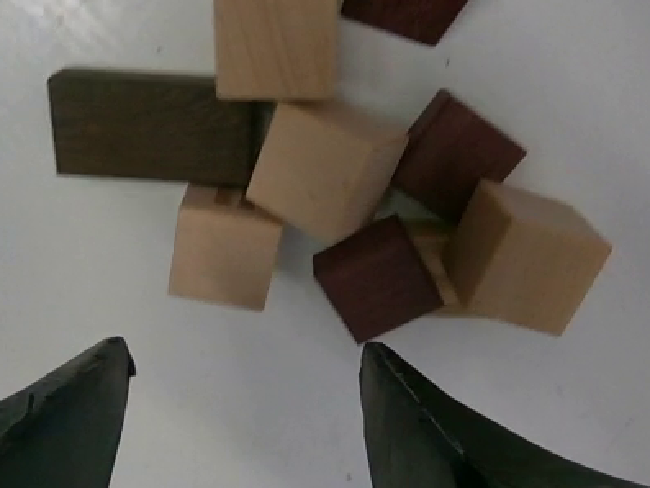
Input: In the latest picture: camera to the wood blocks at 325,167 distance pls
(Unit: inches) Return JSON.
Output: {"result_in": 6.7}
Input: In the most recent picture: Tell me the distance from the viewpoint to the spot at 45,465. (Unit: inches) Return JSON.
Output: {"result_in": 3.5}
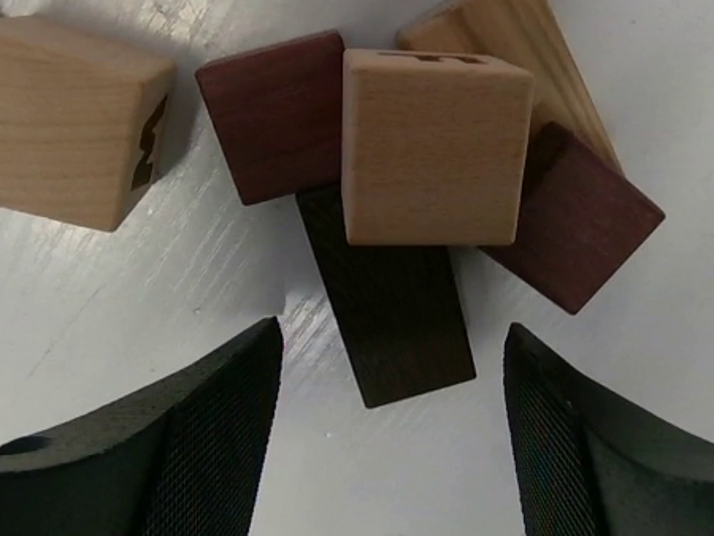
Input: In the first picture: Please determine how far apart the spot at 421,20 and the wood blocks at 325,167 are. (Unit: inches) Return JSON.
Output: {"result_in": 1.9}
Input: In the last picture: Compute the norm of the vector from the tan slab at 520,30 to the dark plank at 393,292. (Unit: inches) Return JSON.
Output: {"result_in": 2.5}
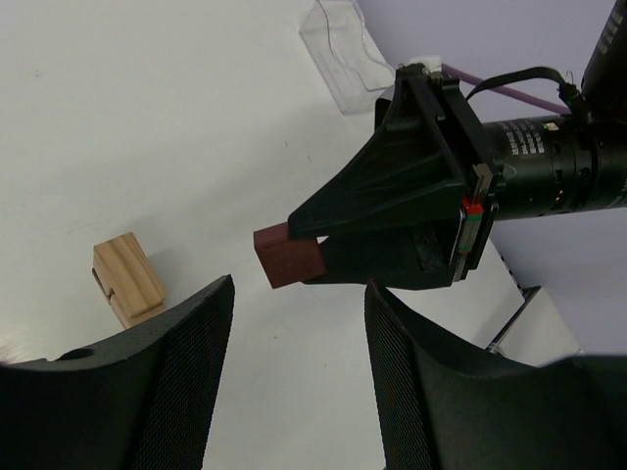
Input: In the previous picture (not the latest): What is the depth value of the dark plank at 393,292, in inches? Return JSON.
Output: {"result_in": 5.7}
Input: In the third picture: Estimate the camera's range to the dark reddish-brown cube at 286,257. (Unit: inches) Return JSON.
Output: {"result_in": 7.4}
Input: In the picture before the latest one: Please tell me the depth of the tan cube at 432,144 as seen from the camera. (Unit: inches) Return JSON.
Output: {"result_in": 3.9}
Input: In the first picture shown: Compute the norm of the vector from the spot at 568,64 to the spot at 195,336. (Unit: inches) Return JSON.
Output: {"result_in": 5.9}
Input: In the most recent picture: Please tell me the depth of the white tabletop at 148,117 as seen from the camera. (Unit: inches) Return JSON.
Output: {"result_in": 16.8}
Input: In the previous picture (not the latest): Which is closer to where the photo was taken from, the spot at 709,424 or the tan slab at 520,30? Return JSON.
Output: {"result": "tan slab at 520,30"}
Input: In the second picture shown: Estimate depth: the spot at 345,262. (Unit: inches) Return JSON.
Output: {"result_in": 5.5}
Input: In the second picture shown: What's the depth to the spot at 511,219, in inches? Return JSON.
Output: {"result_in": 4.2}
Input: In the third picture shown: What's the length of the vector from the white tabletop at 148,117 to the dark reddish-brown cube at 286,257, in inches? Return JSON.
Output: {"result_in": 12.9}
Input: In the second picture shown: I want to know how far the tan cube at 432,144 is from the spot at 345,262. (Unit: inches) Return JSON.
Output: {"result_in": 1.8}
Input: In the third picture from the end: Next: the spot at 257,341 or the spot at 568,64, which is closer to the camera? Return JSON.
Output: {"result": "spot at 568,64"}
